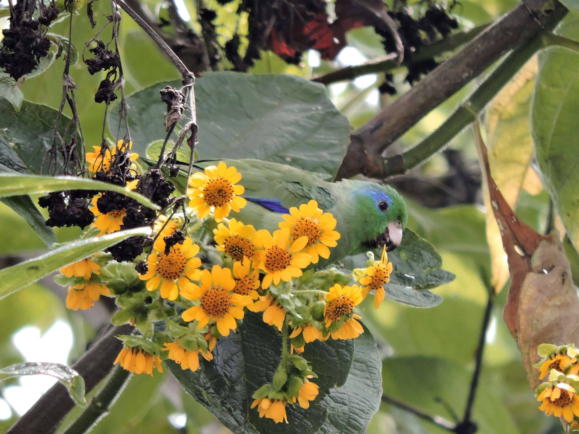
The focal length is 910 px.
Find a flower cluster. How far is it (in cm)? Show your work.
Position in the image: (219, 278)
Endpoints: (87, 230), (360, 324)
Span in pixels = √((360 − 87)² + (324 − 230)²) = 289 px
Real span ≈ 11.0 cm
Distance = focal length × real span / span in pixels = 910 × 11.0 / 289 = 34.6 cm
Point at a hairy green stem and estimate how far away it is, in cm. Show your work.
Position in the image: (469, 106)
Endpoints: (385, 176), (564, 14)
Span in pixels = √((564 − 385)² + (176 − 14)²) = 241 px
Real span ≈ 12.1 cm
Distance = focal length × real span / span in pixels = 910 × 12.1 / 241 = 45.7 cm
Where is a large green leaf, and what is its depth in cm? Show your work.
Position in the image: (252, 121)
Endpoints: (113, 109), (349, 129)
Span in pixels = √((349 − 113)² + (129 − 109)²) = 237 px
Real span ≈ 11.7 cm
Distance = focal length × real span / span in pixels = 910 × 11.7 / 237 = 44.9 cm
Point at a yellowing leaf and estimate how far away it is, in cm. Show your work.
Position in the image: (511, 156)
Endpoints: (497, 292), (533, 57)
Span in pixels = √((533 − 497)² + (292 − 57)²) = 238 px
Real span ≈ 13.2 cm
Distance = focal length × real span / span in pixels = 910 × 13.2 / 238 = 50.5 cm
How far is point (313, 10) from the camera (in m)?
0.485
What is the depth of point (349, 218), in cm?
48.7
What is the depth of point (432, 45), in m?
0.506
